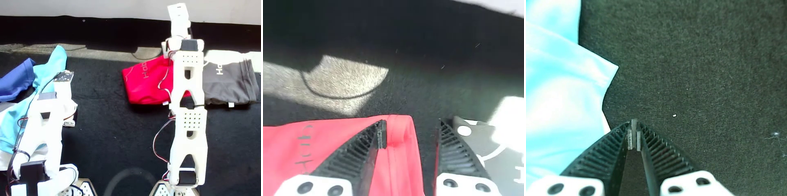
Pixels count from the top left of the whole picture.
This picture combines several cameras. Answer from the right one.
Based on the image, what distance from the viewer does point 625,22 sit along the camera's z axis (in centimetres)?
15.2

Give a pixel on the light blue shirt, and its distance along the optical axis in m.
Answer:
[558, 102], 0.141 m

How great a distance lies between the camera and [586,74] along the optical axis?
0.150 meters

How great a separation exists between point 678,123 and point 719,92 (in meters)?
0.048

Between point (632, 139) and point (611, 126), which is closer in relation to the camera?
point (632, 139)

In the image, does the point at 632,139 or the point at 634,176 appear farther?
the point at 634,176

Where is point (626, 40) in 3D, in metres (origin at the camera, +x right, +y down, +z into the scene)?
(-0.026, -0.048, 0.156)

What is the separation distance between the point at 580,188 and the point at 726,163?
159 millimetres

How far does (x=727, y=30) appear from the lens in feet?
0.498

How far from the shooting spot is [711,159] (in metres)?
0.189

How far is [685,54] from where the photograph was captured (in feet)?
0.520

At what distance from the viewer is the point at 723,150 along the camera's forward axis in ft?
0.607

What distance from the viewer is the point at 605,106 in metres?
0.174

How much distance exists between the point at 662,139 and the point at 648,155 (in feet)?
0.043

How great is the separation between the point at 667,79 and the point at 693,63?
0.026m

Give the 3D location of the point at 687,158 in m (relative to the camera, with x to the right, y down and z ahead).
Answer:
(0.015, 0.030, 0.092)

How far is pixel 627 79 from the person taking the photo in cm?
16.6
